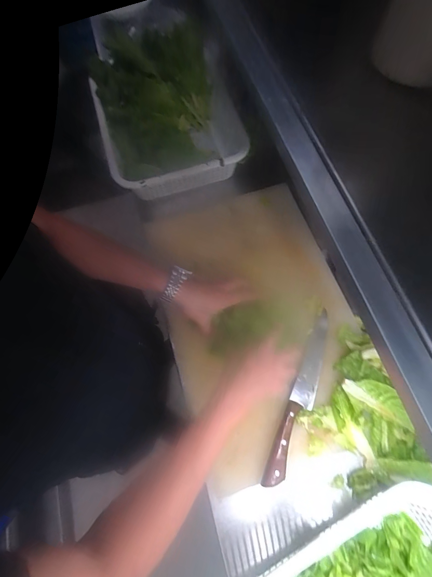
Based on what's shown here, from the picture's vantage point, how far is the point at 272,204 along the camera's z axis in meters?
0.670

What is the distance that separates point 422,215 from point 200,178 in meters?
0.434

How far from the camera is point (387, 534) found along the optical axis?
0.449 metres

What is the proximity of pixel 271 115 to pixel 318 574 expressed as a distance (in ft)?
1.949

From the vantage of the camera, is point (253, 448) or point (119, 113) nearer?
point (253, 448)

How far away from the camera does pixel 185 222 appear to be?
68.7 centimetres

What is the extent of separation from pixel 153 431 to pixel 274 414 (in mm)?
224

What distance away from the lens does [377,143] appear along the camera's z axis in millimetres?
355

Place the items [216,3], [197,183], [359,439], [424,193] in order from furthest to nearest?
[197,183] > [359,439] > [424,193] > [216,3]

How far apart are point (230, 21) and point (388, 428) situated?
2.002ft

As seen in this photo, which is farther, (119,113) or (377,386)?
(119,113)

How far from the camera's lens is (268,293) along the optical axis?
61.3cm

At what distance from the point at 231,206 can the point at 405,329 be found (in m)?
0.564

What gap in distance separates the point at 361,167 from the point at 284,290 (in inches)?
10.78

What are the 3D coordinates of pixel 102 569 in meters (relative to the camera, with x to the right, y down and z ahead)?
(-0.108, 0.268, 0.278)

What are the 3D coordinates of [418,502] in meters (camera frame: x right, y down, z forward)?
(0.295, 0.311, 0.425)

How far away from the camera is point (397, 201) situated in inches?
17.96

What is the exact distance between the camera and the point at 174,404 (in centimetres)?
55.3

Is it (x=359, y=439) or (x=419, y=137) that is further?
(x=359, y=439)

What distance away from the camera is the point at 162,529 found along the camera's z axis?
1.019 ft

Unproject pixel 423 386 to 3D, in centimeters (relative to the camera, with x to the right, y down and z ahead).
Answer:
(12.9, 6.1, 18.1)

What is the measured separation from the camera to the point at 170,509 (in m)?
0.322

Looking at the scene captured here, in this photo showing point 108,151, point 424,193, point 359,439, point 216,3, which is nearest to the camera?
point 216,3
